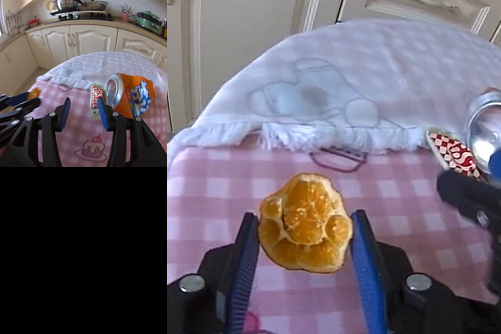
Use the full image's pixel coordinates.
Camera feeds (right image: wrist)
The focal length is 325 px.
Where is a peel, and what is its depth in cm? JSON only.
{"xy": [304, 231], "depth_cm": 11.7}
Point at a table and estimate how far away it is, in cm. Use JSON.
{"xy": [332, 320], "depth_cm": 12.4}
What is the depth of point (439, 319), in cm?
6.3
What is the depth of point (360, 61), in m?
0.260
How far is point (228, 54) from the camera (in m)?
0.744
